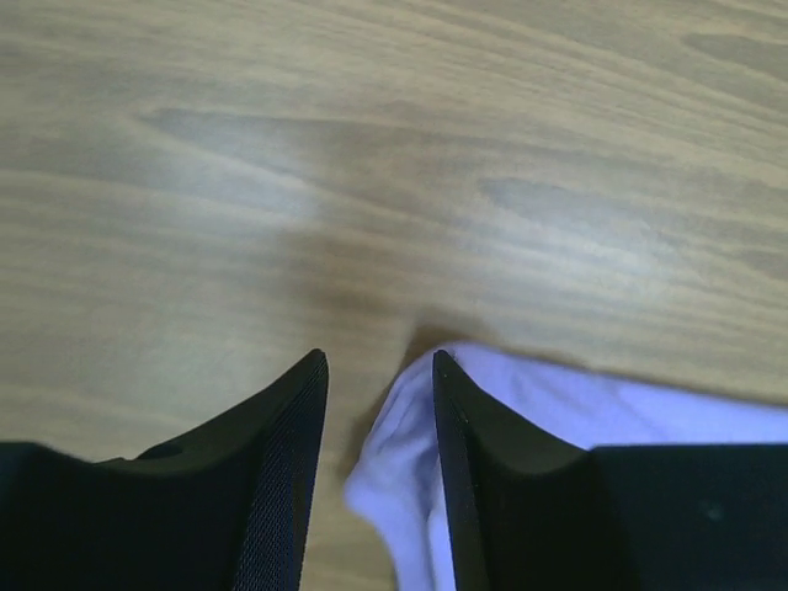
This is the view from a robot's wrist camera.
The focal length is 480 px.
gripper approach offset of the cloth at pixel 589,409 - 1.5 cm
the cloth at pixel 589,409 sideways correction - right 9.0 cm
